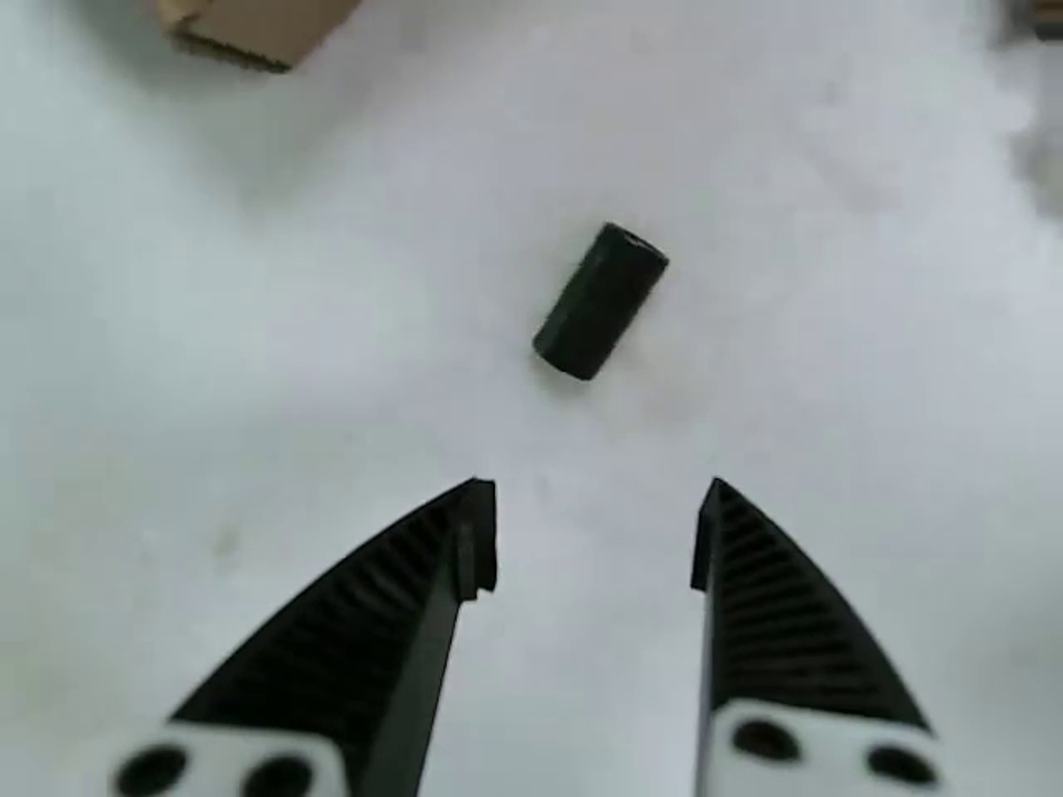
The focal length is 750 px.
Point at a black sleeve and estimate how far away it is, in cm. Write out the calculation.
Position in the image: (602, 304)
Endpoints: (559, 369), (640, 237)
Size in the image = √((640 - 559)² + (369 - 237)²) = 155 px
True size ≈ 3.6 cm
Depth = focal length × true size / size in the image = 750 × 3.6 / 155 = 17.4 cm
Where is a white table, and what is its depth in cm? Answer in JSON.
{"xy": [862, 251], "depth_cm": 18.0}
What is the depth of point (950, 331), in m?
0.18
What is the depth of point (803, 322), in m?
0.19
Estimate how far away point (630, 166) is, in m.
0.18
